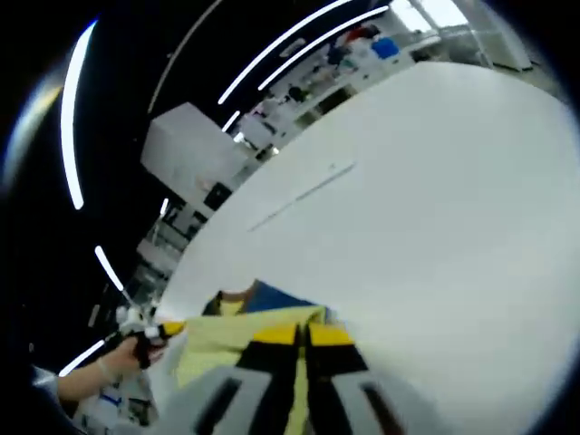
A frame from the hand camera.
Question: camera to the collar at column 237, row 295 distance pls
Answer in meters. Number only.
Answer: 0.272

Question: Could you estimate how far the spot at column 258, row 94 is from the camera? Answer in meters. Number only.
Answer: 4.805

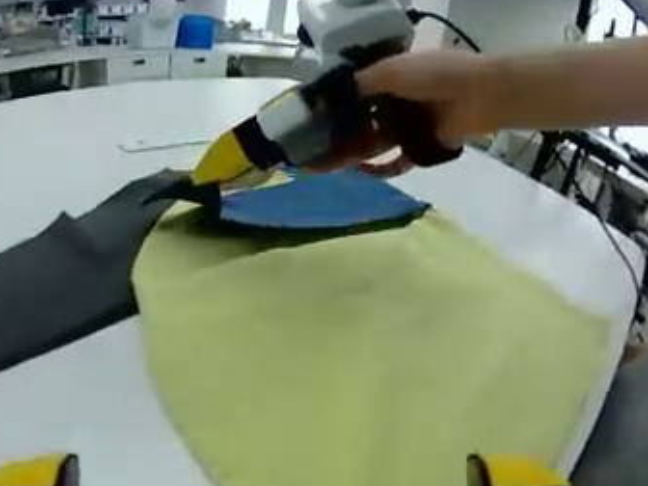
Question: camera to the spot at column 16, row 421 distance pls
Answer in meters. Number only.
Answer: 0.151

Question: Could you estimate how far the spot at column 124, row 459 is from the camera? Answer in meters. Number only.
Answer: 0.155

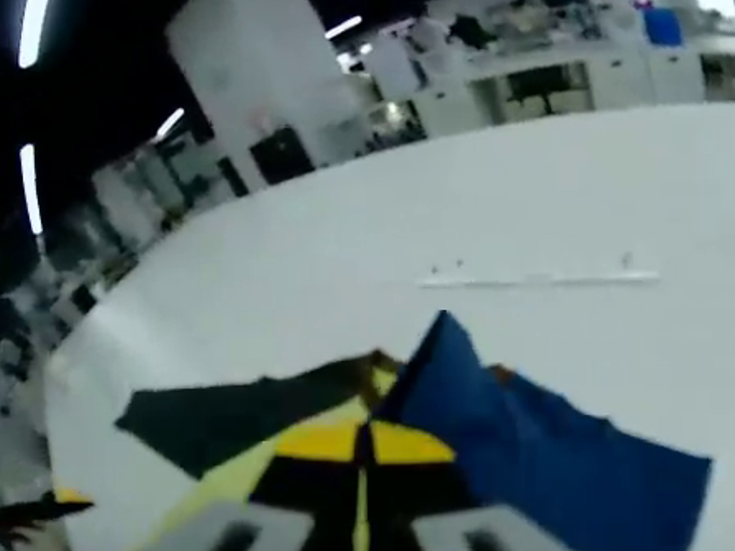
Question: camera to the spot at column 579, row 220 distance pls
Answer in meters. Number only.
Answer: 0.376

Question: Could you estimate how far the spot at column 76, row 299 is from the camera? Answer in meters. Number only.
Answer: 3.558

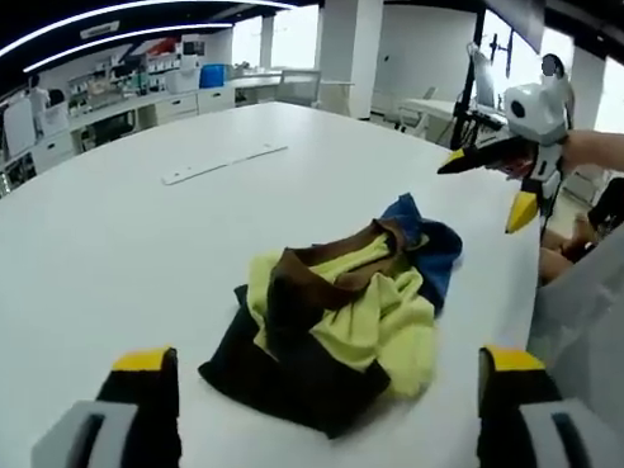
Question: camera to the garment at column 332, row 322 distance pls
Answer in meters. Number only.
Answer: 0.183

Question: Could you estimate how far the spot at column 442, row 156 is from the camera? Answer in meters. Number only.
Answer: 0.668

